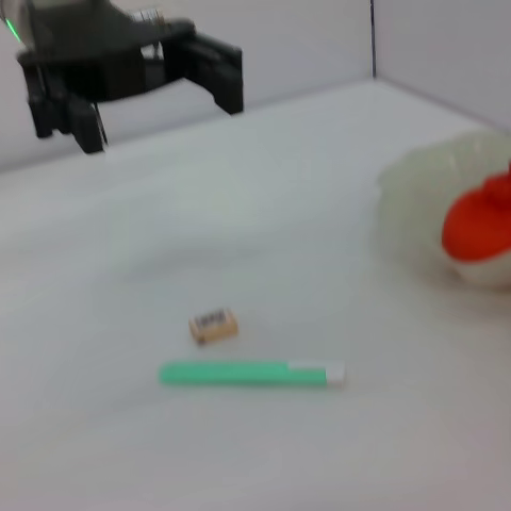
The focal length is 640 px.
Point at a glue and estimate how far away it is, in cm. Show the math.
Position in the image: (249, 373)
Opposite edges: (160, 372), (344, 374)
Span in pixels = √((344 − 160)² + (374 − 372)²) = 184 px
Real span ≈ 12.5 cm
Distance = focal length × real span / span in pixels = 640 × 12.5 / 184 = 43.5 cm
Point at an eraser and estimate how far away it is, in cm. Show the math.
Position in the image: (213, 325)
Opposite edges: (190, 334), (237, 319)
Span in pixels = √((237 − 190)² + (334 − 319)²) = 49 px
Real span ≈ 3.6 cm
Distance = focal length × real span / span in pixels = 640 × 3.6 / 49 = 47.0 cm
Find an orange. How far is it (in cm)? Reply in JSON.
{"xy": [505, 218], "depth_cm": 45.9}
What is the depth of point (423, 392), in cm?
39.8
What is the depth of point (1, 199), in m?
0.762
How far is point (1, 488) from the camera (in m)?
0.385
